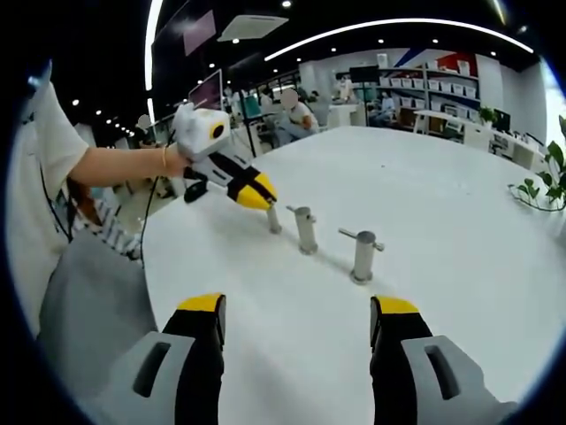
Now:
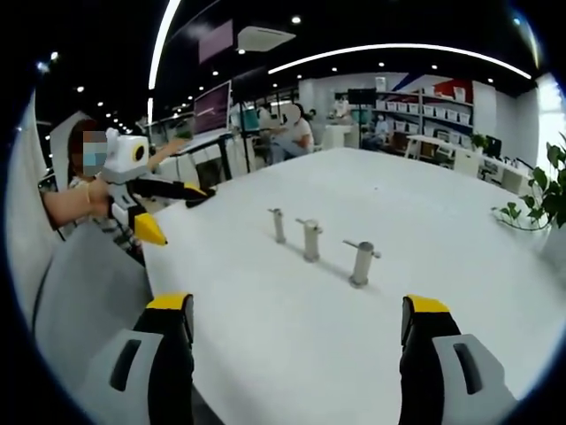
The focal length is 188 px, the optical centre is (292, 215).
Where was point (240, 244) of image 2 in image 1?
[235, 238]
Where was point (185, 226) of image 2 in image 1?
[184, 223]
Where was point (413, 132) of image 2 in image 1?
[420, 107]
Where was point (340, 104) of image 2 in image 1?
[342, 83]
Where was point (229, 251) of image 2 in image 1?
[224, 246]
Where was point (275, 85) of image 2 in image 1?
[275, 70]
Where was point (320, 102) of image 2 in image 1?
[323, 83]
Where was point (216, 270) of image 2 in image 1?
[210, 268]
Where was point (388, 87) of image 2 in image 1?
[390, 63]
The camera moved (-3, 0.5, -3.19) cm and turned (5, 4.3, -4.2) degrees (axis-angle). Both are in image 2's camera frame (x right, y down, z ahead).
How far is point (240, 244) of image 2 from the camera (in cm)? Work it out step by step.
Same point in image 1: (235, 238)
Lens distortion: small
Without the rotation = (235, 238) rotated by (-5, -4.3, 4.2) degrees = (216, 251)
Disparity in x = 216 - 240 = -24 px
Pixels from centre = 216 - 292 = -76 px
Depth = (focal length * move right - pixels from centre * move ahead) / disparity = (188 * (-3) - (-76) * (-3.19)) / (-24) = (-564 - 242.44) / (-24) = -806.44 / (-24) = 33.6 cm
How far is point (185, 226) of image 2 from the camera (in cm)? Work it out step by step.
Same point in image 1: (184, 223)
Lens distortion: too large to triangulate
Depth ≈ 40.8 cm
